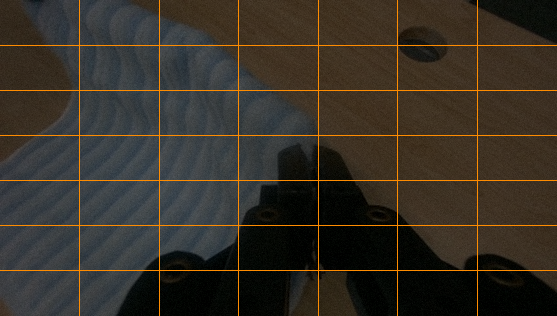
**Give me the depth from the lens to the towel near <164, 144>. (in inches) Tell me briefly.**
9.5 inches or so.

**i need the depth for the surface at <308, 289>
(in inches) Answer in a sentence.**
I'd say 8.0 inches.

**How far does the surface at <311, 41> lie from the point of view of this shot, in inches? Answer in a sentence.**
The camera is 11.8 inches from the surface at <311, 41>.

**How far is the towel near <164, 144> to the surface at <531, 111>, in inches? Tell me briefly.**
Best guess: 12.8 inches.

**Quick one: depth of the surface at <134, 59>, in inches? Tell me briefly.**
Looks like 8.1 inches.

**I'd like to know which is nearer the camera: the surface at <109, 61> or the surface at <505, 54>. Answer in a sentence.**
The surface at <109, 61> is closer.

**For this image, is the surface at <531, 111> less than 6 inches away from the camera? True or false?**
false

